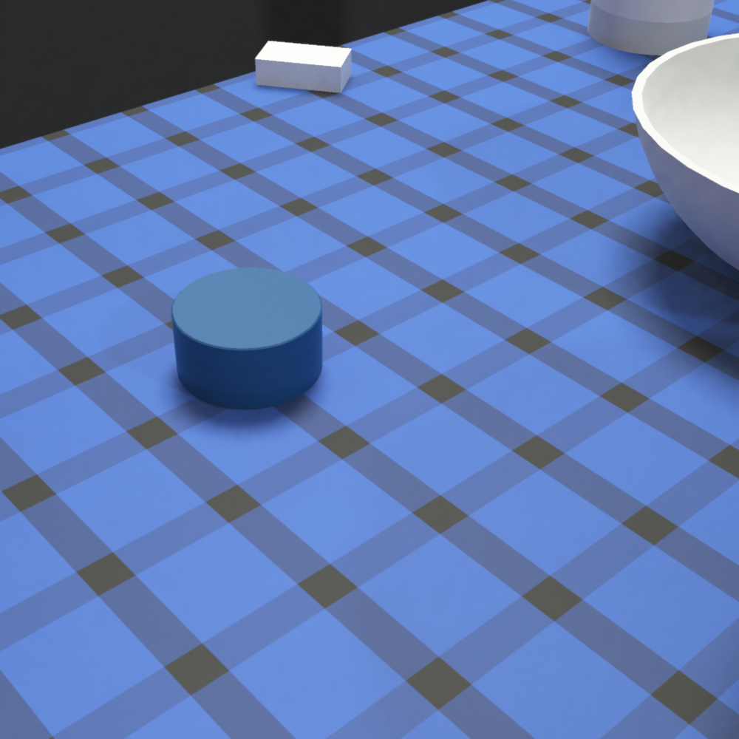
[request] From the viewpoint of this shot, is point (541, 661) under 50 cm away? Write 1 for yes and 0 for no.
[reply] 1
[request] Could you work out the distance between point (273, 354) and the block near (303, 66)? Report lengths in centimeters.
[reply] Straight line: 21.5 cm.
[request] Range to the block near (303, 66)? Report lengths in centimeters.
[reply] Its depth is about 47.9 cm.
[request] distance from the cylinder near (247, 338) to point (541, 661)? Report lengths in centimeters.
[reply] Around 11.4 cm.
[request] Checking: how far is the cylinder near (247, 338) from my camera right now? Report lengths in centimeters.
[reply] It's 30.2 cm away.
